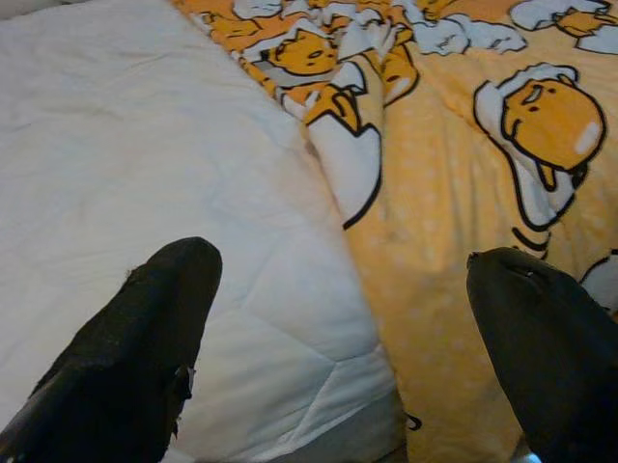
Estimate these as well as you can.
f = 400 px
viewer distance to the surface at (x=259, y=215): 38 centimetres
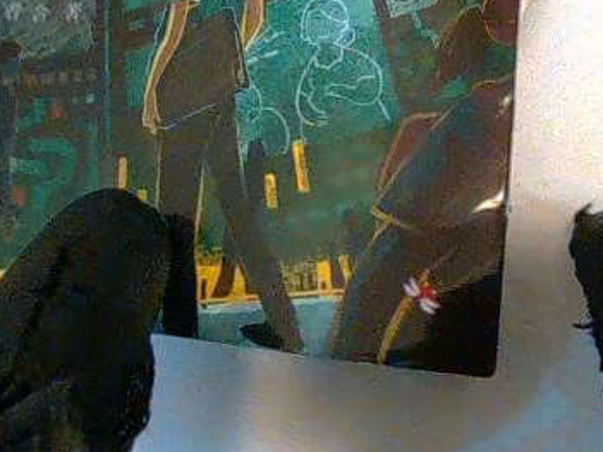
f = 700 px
viewer distance to the surface at (x=387, y=61): 10 centimetres
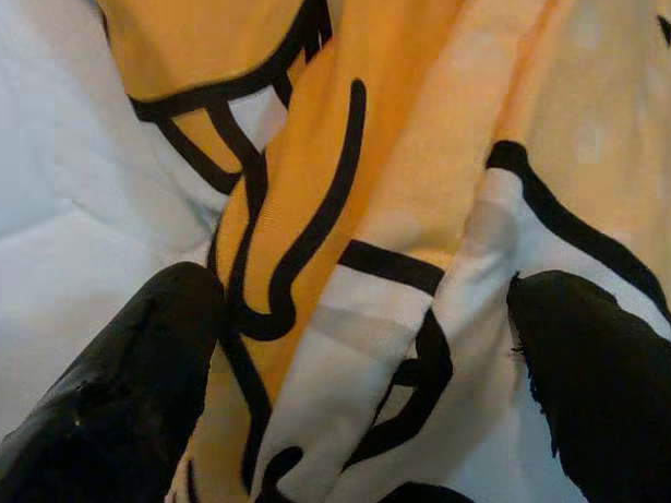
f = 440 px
viewer distance to the surface at (x=645, y=243): 11 centimetres
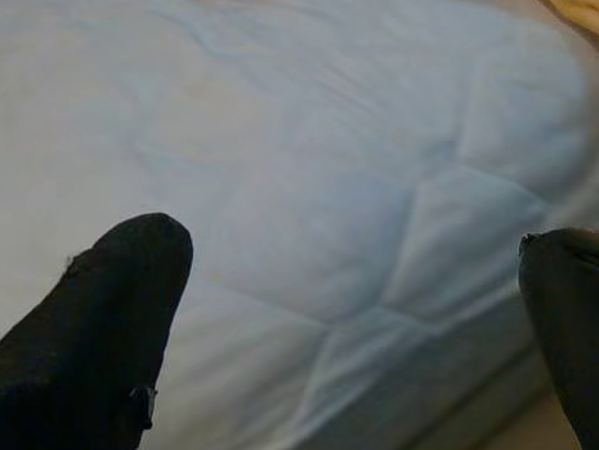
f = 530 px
viewer distance to the surface at (x=473, y=10): 40 centimetres
